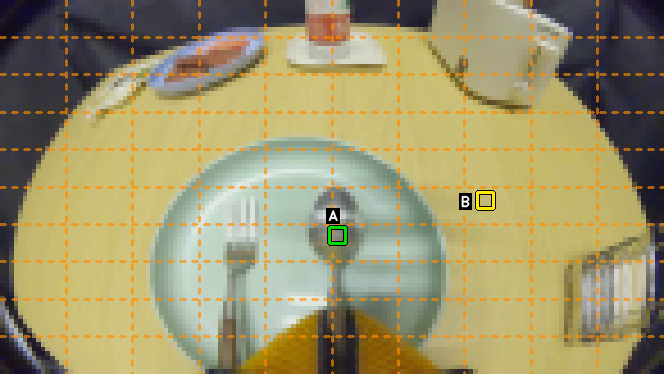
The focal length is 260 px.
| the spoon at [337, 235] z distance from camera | 0.168 m |
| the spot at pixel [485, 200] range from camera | 0.199 m |
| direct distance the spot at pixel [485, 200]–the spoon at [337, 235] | 0.138 m |
